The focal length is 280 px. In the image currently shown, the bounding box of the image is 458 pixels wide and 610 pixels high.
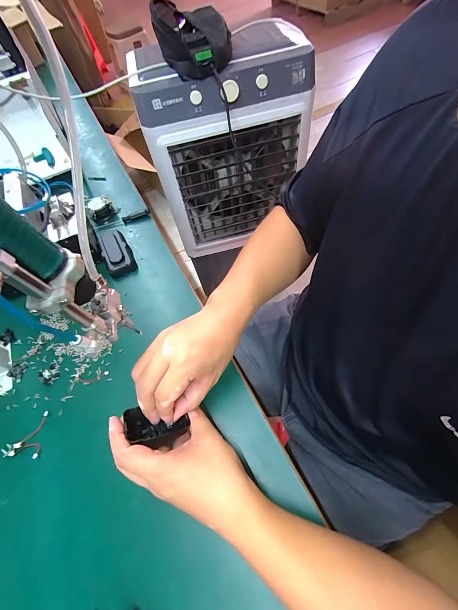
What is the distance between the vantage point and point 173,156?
27.16 inches

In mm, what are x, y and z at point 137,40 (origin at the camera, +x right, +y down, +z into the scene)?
(-700, -2007, 2071)

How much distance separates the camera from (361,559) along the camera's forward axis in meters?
0.26

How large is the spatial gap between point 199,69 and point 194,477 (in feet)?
2.34

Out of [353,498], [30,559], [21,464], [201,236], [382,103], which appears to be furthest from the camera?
[201,236]

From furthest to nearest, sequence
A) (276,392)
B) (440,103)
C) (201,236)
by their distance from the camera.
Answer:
(201,236), (276,392), (440,103)

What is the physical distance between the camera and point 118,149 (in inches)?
58.60

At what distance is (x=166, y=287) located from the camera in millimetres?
503

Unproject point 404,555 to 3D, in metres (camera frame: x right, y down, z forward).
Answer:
(0.264, 0.378, 0.447)

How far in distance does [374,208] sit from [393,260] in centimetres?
5.2

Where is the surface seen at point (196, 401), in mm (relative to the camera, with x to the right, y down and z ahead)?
(-37, 111, 332)

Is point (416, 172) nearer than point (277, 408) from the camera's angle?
Yes

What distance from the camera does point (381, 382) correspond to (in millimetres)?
325

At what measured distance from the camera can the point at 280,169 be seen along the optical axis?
79.2 centimetres

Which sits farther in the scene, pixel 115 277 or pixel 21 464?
pixel 115 277

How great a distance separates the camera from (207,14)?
0.61 m

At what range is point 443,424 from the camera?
287 millimetres

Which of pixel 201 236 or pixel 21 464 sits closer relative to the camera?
pixel 21 464

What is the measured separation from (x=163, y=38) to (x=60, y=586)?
896 millimetres

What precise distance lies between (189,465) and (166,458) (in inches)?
0.92

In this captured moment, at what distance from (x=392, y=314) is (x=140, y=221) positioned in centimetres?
49.5

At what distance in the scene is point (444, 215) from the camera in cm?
20.5

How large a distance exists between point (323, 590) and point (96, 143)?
958 millimetres
